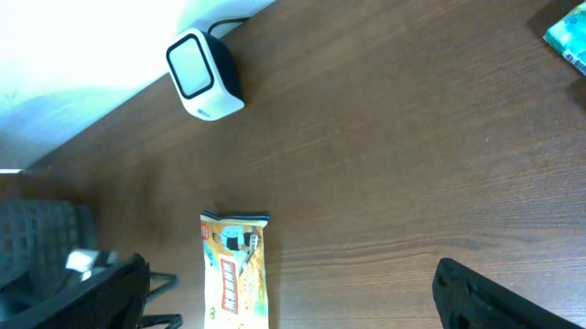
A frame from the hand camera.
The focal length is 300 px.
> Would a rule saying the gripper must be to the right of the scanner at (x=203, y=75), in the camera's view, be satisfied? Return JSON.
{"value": "yes"}
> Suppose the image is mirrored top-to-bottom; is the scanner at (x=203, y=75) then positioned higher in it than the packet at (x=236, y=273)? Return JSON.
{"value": "no"}
